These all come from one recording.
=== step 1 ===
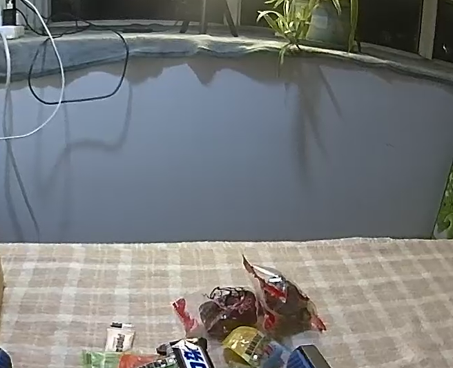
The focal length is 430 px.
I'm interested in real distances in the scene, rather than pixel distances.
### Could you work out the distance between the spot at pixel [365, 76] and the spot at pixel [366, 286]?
Roughly 58.3 centimeters in a straight line.

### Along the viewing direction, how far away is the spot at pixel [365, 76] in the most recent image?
The depth is 86.7 centimeters.

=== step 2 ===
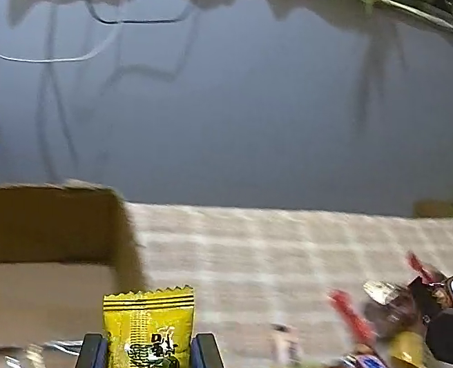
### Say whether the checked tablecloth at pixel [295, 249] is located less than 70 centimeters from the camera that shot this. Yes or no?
yes

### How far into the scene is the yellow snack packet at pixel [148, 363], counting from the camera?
It's roughly 10.7 centimeters from the lens.

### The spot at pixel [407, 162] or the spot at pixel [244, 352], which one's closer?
The spot at pixel [244, 352] is nearer.

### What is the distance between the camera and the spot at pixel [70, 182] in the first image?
Around 82.2 centimeters.

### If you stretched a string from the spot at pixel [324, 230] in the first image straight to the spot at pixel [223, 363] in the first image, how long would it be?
About 72.0 centimeters.

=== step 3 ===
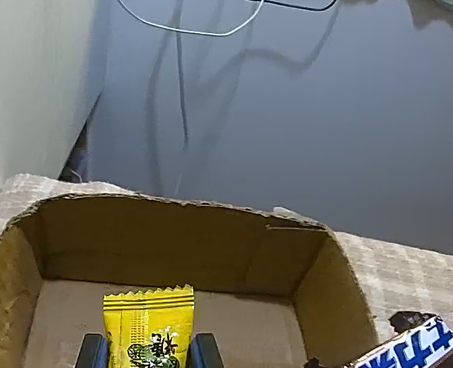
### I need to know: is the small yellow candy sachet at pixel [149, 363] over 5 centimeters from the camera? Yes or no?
yes

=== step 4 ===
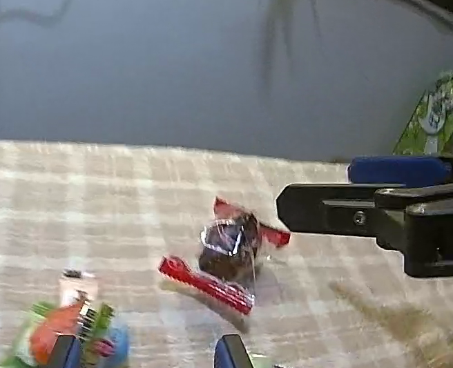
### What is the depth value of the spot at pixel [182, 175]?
About 32.5 centimeters from the camera.

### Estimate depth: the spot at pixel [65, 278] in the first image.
Depth: 37.3 centimeters.

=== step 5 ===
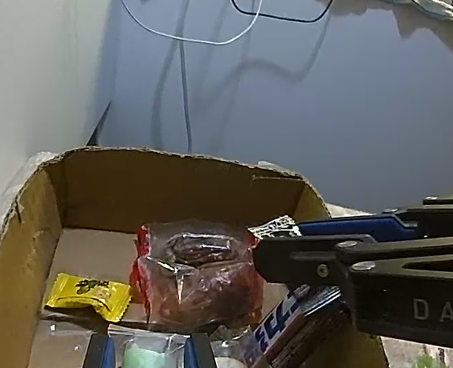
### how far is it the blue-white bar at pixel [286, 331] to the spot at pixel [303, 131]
About 62.6 centimeters.

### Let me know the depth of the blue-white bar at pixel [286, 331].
19.3 centimeters from the camera.

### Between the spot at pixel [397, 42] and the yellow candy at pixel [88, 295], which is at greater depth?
Probably the spot at pixel [397, 42].

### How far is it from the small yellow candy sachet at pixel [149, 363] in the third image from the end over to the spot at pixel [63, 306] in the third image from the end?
I'd say 12.7 centimeters.

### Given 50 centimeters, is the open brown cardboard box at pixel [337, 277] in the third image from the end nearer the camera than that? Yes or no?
yes

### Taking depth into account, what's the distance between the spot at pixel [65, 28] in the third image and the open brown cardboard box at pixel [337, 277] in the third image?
About 36.6 centimeters apart.

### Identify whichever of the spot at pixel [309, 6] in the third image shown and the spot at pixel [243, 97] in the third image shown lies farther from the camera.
The spot at pixel [243, 97] in the third image shown sits farther back.

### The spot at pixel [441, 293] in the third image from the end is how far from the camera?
The depth is 30.5 centimeters.

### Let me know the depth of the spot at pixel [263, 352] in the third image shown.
The depth is 22.3 centimeters.

